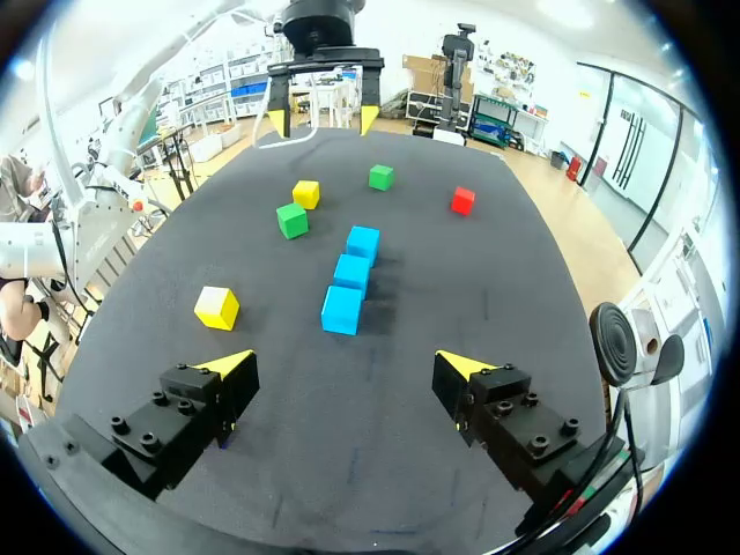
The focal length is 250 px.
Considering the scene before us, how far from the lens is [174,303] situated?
0.733 feet

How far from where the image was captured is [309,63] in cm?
20.3

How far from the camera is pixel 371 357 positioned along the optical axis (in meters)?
0.200

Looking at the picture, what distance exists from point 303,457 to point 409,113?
13.037 feet

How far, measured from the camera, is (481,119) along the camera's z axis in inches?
117.81

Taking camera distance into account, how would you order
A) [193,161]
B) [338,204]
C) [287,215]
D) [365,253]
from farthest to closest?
1. [193,161]
2. [338,204]
3. [287,215]
4. [365,253]

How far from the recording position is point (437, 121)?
2.987m

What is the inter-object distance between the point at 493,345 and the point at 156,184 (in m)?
3.241

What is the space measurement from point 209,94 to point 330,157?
506.6cm

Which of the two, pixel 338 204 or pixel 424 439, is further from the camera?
pixel 338 204

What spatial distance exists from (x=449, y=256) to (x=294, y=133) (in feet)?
1.789

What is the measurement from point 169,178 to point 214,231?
281.2 cm

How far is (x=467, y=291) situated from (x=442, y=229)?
0.106 metres

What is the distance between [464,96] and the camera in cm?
269.1

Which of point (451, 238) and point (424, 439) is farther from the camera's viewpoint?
point (451, 238)

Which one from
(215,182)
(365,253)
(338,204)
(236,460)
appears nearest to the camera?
(236,460)

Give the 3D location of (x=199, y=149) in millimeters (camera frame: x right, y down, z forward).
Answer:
(-1840, -1421, 2233)

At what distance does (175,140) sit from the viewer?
1.014 m

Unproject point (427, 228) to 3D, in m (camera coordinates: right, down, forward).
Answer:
(0.099, -0.055, 0.319)

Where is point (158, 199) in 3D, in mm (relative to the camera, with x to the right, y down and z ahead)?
(-1962, -699, 1809)

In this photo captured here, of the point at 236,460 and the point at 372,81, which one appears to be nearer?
the point at 236,460

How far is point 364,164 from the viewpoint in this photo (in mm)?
444

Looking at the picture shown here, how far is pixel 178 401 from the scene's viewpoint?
0.054 meters
